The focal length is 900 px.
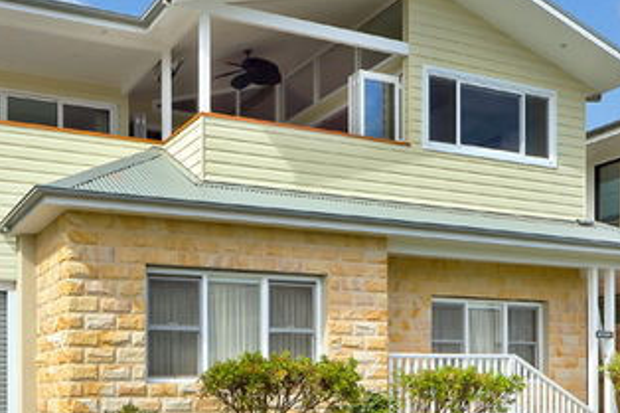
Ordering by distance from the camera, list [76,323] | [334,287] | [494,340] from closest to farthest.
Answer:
[76,323], [334,287], [494,340]

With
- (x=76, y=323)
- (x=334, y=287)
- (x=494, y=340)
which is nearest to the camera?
(x=76, y=323)

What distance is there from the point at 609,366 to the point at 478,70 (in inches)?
213

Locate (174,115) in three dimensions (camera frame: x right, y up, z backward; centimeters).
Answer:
(-282, 189, -1861)

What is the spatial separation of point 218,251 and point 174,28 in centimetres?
427

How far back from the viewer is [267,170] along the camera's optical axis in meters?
13.5

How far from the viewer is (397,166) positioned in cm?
1473

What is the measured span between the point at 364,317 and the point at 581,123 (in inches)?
271

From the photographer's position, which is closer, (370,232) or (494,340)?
(370,232)

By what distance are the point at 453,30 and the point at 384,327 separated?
5730 millimetres

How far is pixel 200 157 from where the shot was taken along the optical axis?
42.1ft

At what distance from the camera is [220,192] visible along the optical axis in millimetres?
12282

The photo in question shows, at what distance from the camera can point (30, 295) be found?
1254 cm

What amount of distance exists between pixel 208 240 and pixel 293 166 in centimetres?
257

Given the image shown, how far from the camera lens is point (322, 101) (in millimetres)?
16307

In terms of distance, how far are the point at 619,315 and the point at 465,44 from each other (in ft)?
23.5

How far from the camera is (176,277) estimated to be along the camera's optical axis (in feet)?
38.0

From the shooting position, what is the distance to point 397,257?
14.0m

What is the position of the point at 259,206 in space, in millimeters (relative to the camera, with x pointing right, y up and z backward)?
(-656, -1, -11582)

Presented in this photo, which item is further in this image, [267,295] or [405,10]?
[405,10]

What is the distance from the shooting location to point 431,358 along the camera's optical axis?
1324 cm

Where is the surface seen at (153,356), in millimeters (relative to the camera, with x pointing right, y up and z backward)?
(-2004, -1917, -11278)

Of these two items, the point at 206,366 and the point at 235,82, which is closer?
the point at 206,366
